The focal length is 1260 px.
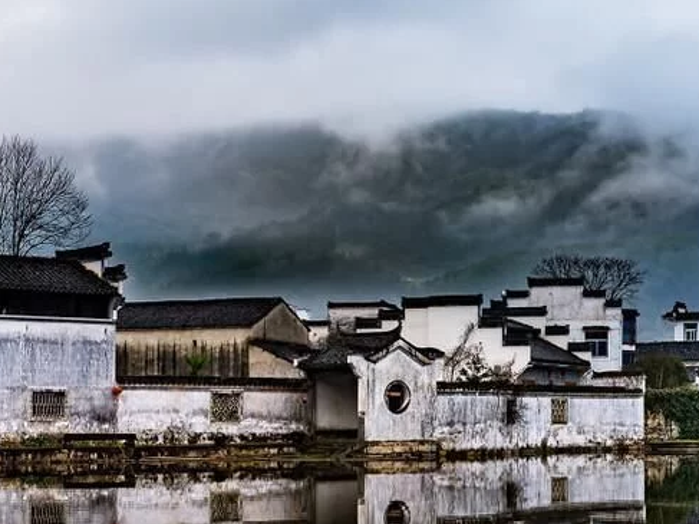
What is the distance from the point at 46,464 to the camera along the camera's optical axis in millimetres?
35169

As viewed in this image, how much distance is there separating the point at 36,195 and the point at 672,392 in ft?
96.7

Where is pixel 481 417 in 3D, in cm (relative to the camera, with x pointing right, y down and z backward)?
(479, 562, -4527)

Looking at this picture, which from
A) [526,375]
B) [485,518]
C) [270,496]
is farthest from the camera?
[526,375]

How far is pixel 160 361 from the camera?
159 feet

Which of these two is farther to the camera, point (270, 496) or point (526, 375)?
point (526, 375)

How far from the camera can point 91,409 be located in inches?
1476

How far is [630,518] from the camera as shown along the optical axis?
21.2 metres

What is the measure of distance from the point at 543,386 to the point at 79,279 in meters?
18.7

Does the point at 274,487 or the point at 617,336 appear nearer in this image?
the point at 274,487

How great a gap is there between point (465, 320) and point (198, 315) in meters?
11.4

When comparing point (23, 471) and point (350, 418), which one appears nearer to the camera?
point (23, 471)

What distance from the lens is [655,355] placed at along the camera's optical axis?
219 feet

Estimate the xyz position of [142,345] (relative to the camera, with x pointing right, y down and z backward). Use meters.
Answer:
(-7.89, 3.23, -48.94)

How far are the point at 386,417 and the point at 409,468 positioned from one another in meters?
3.86

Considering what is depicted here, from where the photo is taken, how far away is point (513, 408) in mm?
46542

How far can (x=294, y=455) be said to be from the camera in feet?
132

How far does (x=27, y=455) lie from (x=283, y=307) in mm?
16108

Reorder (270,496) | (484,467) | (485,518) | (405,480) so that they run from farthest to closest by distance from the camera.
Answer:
(484,467) > (405,480) > (270,496) > (485,518)

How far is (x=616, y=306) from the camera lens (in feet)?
208

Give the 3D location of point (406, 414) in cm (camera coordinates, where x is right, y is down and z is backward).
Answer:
(192, 507, -4176)

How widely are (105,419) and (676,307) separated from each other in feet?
147

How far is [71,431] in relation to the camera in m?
37.0
